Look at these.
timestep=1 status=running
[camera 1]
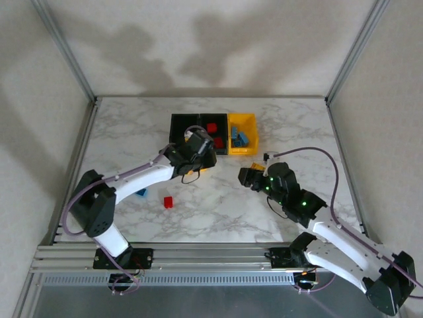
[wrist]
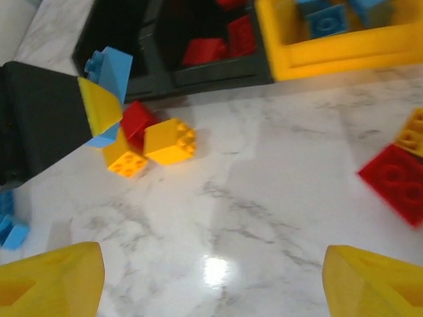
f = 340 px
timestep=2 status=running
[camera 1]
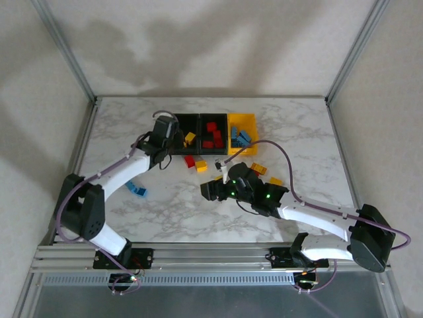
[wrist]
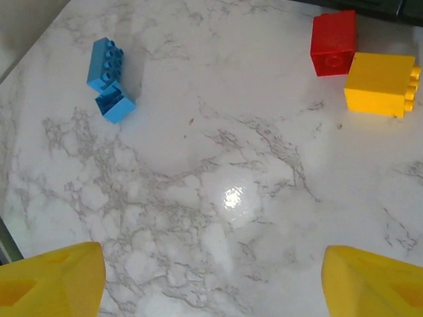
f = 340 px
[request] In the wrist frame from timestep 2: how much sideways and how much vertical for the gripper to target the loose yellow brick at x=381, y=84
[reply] right by 4.4 in, up by 0.3 in
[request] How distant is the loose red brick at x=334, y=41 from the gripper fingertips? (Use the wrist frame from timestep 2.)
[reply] 8.4 in
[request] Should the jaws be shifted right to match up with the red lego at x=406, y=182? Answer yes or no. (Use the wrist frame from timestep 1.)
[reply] yes
